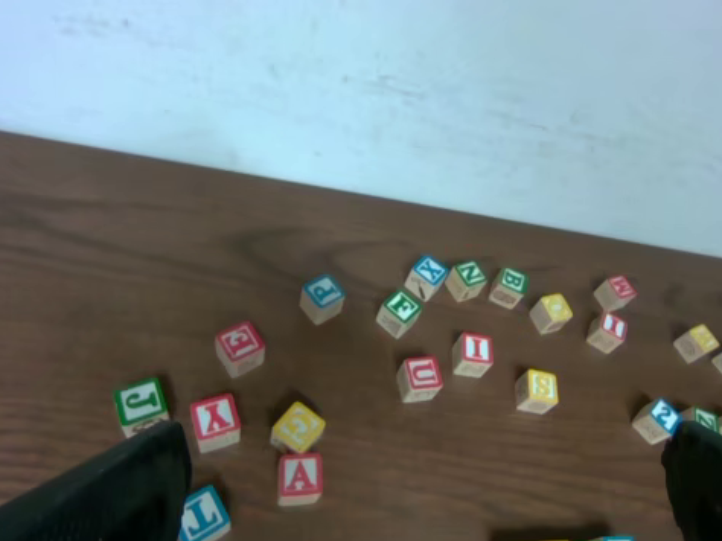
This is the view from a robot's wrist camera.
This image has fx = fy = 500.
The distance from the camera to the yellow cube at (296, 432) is 37.8 centimetres.
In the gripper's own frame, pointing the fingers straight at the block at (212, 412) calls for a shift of 15.8 centimetres to the left and 18.2 centimetres down.
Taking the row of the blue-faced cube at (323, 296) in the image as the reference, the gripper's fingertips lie below it.
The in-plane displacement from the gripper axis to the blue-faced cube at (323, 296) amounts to 9.2 centimetres to the left and 14.5 centimetres down.
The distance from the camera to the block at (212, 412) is 36.8 centimetres.
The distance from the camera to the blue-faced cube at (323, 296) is 45.4 centimetres.
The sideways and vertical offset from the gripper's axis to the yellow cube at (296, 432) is 9.8 centimetres to the left and 20.2 centimetres down.
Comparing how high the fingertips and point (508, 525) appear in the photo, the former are higher.
